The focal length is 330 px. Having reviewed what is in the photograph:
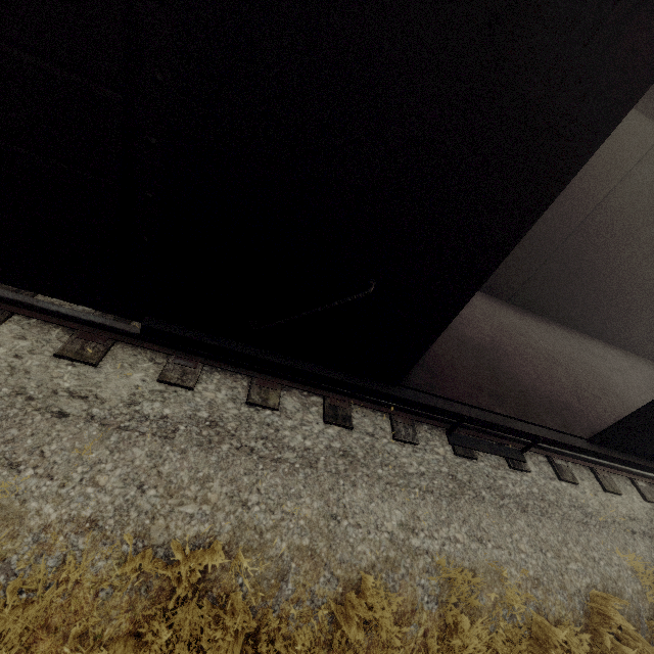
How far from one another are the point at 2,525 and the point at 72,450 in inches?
26.0

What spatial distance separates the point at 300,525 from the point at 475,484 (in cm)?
267

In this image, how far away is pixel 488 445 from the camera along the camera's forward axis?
3795mm

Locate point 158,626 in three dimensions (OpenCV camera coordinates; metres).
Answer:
(-1.27, 2.27, 2.48)

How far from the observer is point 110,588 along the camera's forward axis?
2.66 meters

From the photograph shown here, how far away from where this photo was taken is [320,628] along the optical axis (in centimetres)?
310

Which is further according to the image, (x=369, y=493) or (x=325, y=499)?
(x=369, y=493)

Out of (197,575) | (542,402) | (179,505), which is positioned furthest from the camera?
(542,402)

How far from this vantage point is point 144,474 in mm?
3148

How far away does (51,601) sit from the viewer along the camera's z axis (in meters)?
2.53

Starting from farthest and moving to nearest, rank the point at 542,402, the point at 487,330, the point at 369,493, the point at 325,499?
the point at 487,330, the point at 542,402, the point at 369,493, the point at 325,499

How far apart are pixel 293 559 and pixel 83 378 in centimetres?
285

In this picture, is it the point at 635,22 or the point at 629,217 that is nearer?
the point at 635,22

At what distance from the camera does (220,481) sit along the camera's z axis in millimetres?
3379

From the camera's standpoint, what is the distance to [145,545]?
2.84 m

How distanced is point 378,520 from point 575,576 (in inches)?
115

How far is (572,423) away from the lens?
4.27 m

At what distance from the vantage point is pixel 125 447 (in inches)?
128

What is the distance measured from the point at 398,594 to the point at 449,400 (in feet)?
6.83

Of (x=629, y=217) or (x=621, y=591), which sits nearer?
(x=621, y=591)

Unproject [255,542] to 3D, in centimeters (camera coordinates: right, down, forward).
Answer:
(-68, 207, 315)

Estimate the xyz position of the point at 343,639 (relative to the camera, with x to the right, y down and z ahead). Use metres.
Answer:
(0.15, 2.81, 2.94)

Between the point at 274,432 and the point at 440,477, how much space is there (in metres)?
2.38
